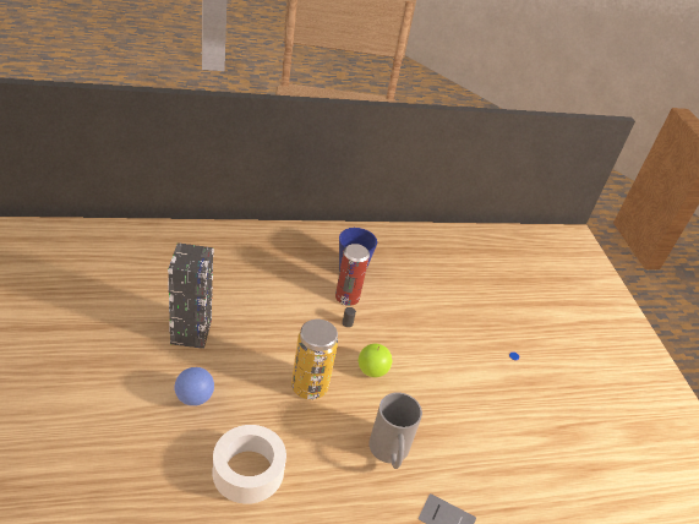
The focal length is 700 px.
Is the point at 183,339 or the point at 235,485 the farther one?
the point at 183,339

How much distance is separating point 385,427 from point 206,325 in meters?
0.39

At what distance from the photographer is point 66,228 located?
151.9 cm

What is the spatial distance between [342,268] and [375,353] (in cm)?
20.2

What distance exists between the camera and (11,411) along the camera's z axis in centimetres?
117.3

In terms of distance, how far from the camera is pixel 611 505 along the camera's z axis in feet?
3.94

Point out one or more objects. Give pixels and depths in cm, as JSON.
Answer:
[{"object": "can", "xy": [351, 274], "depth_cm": 140.5}, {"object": "jar", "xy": [313, 359], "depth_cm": 119.5}, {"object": "mug", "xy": [393, 436], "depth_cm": 114.8}, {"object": "card", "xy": [447, 518], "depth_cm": 113.7}]

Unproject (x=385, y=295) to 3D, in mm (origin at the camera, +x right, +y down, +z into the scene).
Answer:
(77, 73, 1509)

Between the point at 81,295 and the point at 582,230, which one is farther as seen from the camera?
the point at 582,230

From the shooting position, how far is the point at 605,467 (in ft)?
4.12

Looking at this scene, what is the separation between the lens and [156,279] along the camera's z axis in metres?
1.45

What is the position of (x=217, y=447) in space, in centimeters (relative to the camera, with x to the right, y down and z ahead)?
(-21.1, 29.6, 112.2)

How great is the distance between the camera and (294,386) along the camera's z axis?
126.8 centimetres

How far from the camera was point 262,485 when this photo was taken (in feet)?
3.56

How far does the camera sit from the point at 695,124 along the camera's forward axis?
251.5cm

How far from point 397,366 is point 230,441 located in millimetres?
377

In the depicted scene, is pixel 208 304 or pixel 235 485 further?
pixel 208 304

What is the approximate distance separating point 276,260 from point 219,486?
56.5 centimetres
